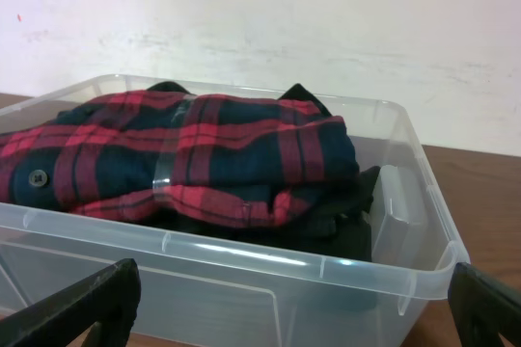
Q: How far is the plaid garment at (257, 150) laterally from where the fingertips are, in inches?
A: Probably 1.1 inches left.
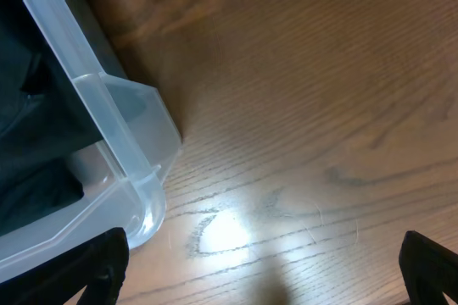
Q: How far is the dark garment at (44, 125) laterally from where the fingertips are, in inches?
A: Probably 6.2 inches left.
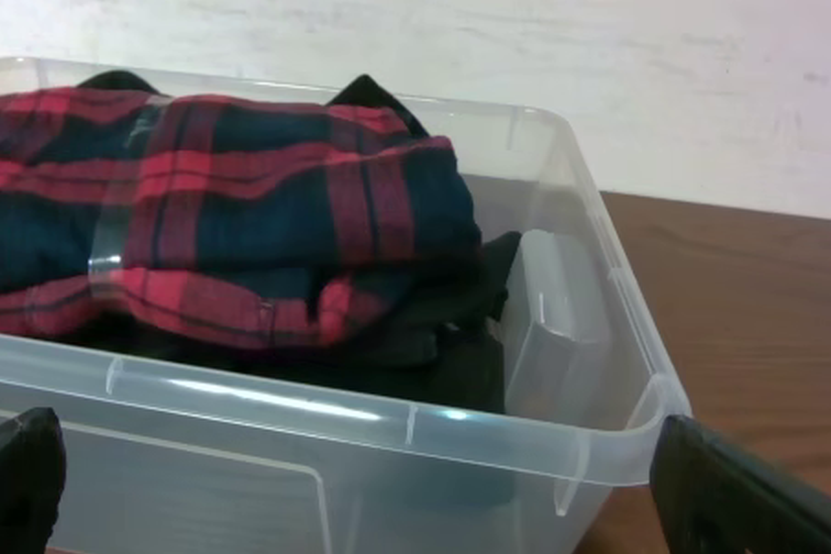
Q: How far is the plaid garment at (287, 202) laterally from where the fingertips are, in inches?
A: Probably 1.1 inches left.
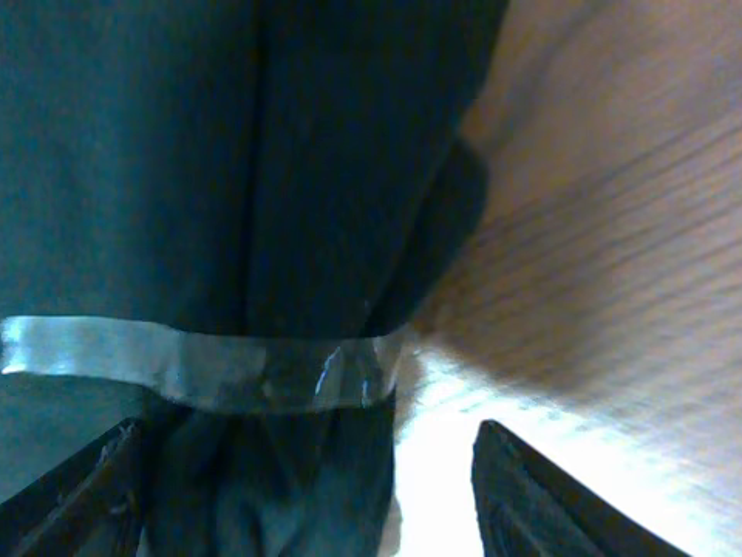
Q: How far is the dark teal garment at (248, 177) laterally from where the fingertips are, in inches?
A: Probably 0.5 inches left.
